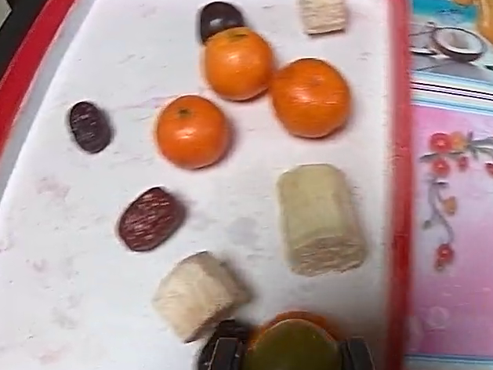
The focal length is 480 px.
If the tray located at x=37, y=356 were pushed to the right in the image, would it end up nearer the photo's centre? yes
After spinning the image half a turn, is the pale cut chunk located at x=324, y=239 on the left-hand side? yes
